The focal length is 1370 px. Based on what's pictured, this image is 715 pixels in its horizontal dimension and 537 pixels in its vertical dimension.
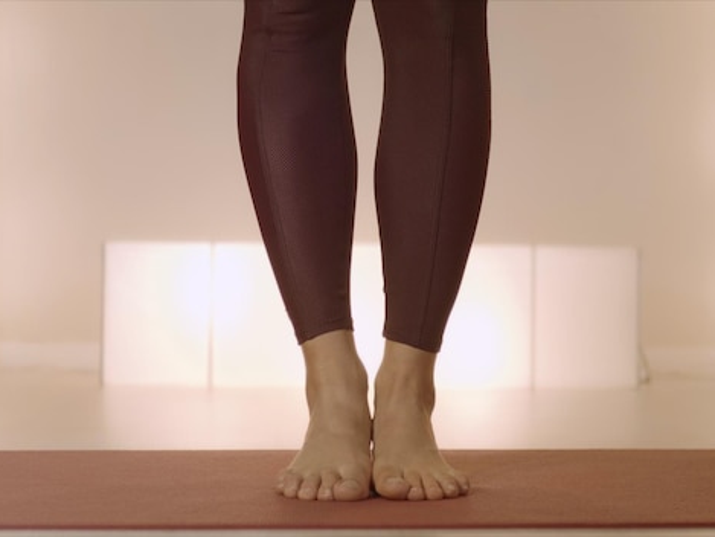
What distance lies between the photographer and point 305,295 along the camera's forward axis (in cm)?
132

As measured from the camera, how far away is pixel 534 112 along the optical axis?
3.84 m

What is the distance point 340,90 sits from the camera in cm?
134

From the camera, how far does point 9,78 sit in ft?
12.6

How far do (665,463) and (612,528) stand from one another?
467 mm

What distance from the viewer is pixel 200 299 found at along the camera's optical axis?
10.6 feet

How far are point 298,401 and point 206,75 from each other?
140 centimetres

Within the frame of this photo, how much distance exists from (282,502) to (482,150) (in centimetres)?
39

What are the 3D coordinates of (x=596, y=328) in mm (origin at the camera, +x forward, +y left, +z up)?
(3304, -578, -145)

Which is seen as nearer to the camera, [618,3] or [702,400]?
[702,400]

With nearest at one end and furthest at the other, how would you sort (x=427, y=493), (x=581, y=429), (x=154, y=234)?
(x=427, y=493) < (x=581, y=429) < (x=154, y=234)

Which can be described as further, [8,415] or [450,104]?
[8,415]

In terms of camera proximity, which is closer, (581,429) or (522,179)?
(581,429)

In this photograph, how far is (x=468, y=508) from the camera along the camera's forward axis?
1.18 m

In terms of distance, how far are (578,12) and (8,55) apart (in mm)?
1613

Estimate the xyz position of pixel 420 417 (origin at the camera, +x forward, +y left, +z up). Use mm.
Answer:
(1341, -61, -146)

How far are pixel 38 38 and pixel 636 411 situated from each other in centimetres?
211

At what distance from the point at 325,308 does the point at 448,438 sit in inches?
28.7

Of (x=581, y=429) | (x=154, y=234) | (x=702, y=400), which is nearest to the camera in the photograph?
(x=581, y=429)

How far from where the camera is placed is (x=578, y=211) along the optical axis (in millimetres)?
3831

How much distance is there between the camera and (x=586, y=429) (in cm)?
219

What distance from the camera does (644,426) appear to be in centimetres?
225

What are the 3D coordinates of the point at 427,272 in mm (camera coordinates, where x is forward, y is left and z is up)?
(1318, -68, -4)
